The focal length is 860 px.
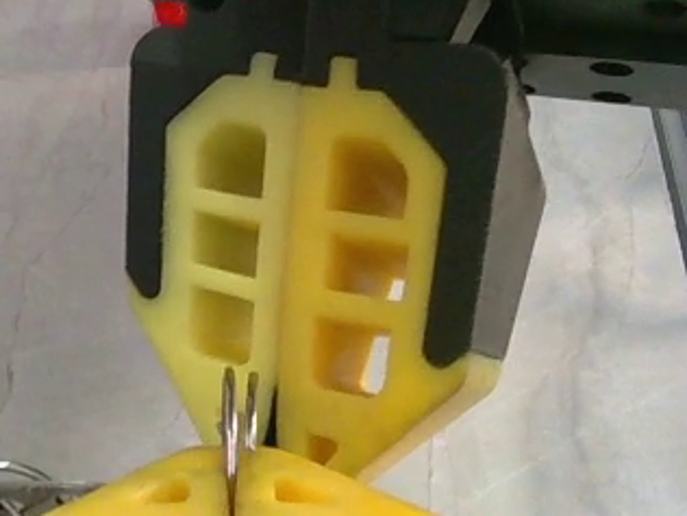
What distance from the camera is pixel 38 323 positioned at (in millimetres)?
299

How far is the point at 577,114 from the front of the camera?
398 mm

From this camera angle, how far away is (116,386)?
0.287 meters

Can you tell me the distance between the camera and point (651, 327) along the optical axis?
1.069 ft

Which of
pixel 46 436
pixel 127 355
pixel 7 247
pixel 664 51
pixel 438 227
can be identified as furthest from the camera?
pixel 7 247

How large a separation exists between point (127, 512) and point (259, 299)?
0.143 ft

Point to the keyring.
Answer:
(235,416)

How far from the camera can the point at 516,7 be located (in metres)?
0.127

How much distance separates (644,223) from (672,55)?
238 millimetres

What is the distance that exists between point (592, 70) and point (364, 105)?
5.1 cm

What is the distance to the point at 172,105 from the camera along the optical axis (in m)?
0.116

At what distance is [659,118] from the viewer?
0.404m

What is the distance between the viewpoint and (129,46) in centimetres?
40.2

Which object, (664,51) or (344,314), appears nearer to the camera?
(344,314)

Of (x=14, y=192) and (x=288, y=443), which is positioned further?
(x=14, y=192)

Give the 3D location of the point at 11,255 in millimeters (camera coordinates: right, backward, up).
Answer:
(-127, -317, 0)

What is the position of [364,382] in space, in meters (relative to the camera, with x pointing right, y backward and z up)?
(0.003, -0.125, -0.017)

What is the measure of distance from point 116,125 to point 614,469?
23.6 cm
